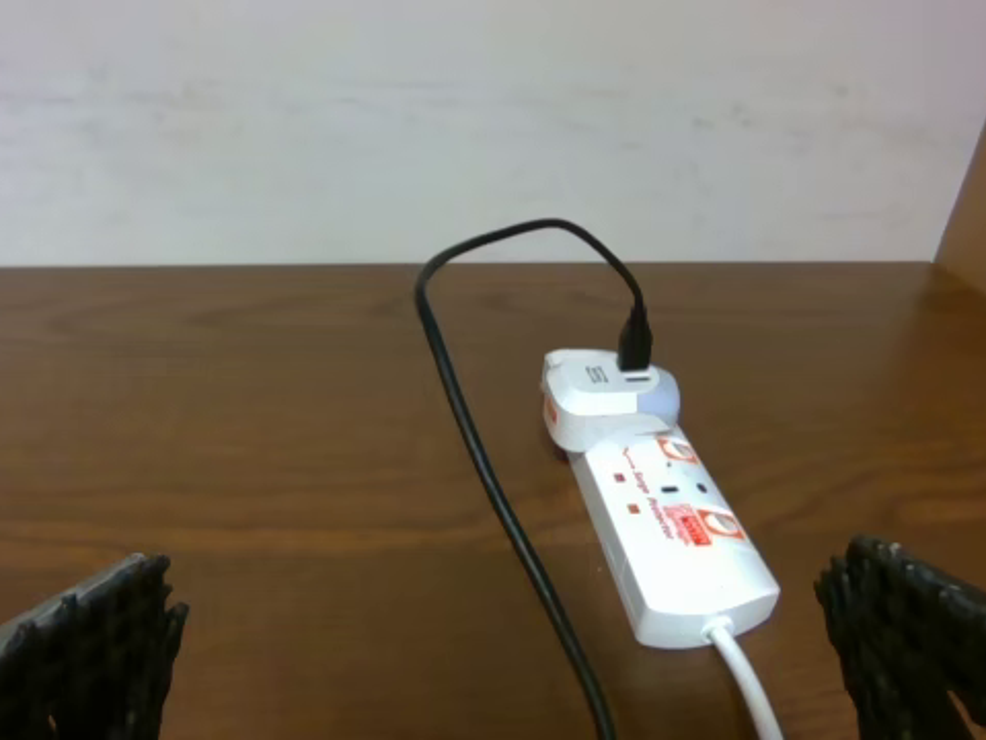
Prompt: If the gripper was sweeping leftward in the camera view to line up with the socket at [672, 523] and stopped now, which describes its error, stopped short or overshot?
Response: overshot

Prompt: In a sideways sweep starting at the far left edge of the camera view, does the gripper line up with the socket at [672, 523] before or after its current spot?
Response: after

